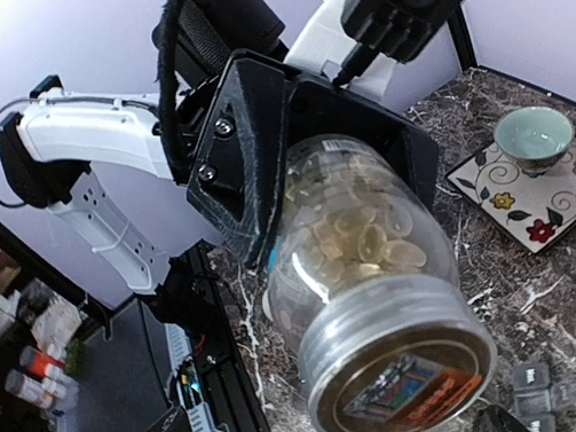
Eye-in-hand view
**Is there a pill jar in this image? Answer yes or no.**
yes

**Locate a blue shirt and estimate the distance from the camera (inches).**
no blue shirt in view

